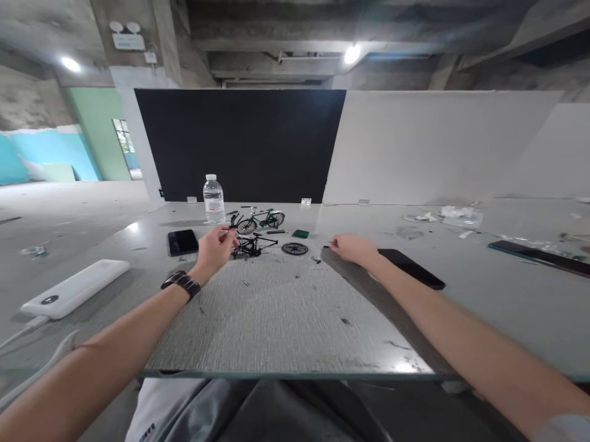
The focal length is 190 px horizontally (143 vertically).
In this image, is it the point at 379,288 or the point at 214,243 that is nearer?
the point at 214,243

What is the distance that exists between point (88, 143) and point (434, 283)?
293.27 inches

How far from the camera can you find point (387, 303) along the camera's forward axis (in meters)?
0.38

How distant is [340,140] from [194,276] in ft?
2.92

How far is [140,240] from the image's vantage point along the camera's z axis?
478 millimetres

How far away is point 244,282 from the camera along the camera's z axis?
37.3cm

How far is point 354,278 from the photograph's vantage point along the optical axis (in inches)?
17.10

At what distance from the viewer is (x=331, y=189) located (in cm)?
96.9

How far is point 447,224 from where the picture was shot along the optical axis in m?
0.85

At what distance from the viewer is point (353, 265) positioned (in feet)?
1.56

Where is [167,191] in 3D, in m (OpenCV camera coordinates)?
(-0.621, -0.194, 0.821)

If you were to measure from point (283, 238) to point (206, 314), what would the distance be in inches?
13.13

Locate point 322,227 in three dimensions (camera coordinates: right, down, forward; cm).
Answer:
(8.7, 2.8, 67.8)

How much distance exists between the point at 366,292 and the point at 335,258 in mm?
125

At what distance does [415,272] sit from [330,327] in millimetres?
265

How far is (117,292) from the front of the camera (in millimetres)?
301

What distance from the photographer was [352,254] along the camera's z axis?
1.491 ft

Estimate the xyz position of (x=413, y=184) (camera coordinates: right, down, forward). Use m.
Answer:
(0.552, -0.240, 1.045)

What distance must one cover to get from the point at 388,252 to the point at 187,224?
60.6 centimetres
